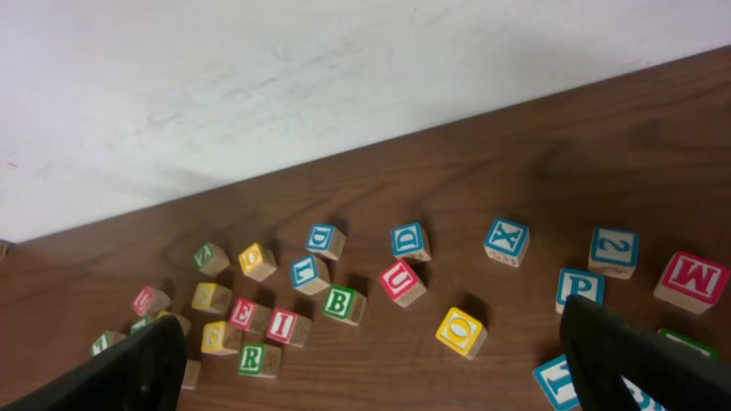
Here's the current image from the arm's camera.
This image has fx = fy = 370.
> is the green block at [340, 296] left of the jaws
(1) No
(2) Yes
(2) Yes
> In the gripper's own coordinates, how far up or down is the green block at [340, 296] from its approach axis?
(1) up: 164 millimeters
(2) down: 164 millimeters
(2) down: 164 millimeters
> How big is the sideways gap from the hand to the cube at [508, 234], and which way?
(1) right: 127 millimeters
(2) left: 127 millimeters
(1) right: 127 millimeters
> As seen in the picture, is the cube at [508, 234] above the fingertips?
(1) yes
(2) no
(1) yes
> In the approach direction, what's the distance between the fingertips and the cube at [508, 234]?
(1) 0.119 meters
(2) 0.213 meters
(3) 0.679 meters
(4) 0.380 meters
(2) 0.213 meters
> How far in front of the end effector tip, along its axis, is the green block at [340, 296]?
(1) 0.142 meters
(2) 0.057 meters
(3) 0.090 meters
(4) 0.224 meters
(4) 0.224 meters
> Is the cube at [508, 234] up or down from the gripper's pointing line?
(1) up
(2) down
(2) down
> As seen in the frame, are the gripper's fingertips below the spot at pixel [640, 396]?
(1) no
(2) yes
(1) no
